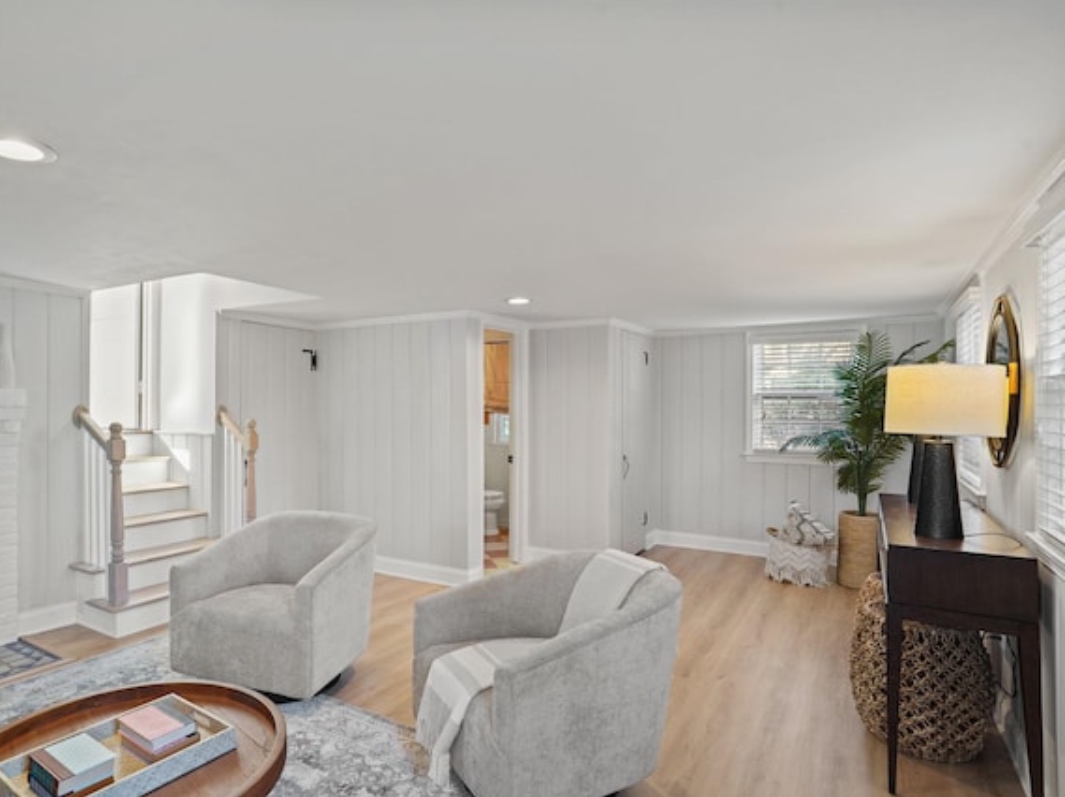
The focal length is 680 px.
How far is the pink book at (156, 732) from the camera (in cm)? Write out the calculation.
Endpoints: (120, 715), (181, 741)
Actual size ~ 19.3 cm
Size in the image = sqrt((181 - 120)**2 + (741 - 715)**2) = 66 px
Depth = focal length * actual size / size in the image = 680 * 19.3 / 66 = 198.8 cm
